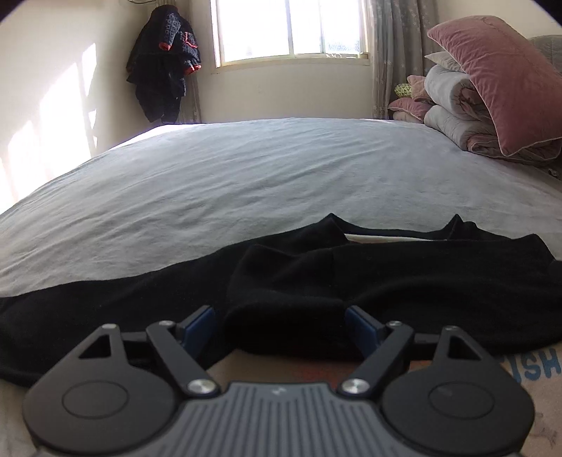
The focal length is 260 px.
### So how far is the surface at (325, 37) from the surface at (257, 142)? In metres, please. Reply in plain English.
Close to 2.052 m.

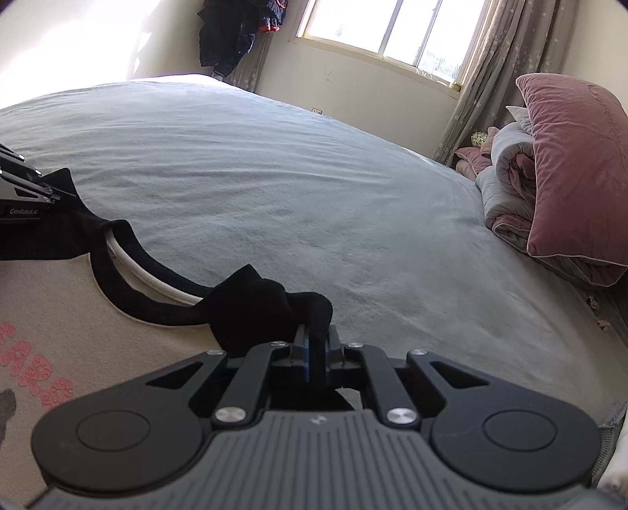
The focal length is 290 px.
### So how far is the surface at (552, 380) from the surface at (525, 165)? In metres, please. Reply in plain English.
Close to 0.537 m.

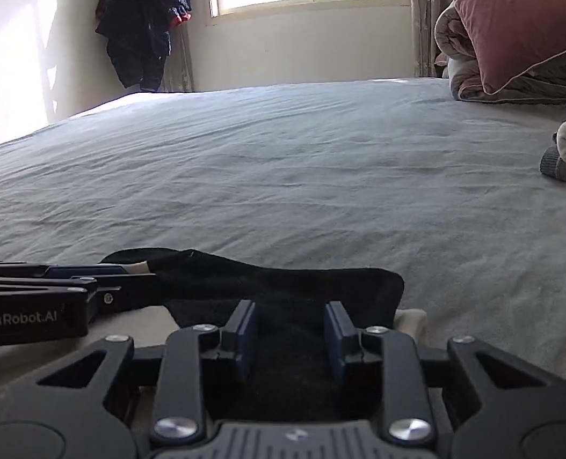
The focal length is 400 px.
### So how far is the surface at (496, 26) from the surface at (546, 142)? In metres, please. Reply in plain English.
Close to 0.372 m.

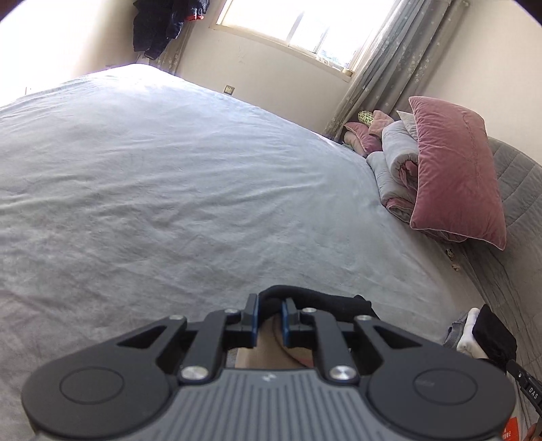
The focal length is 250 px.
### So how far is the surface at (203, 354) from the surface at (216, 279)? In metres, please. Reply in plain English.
Close to 0.304 m.

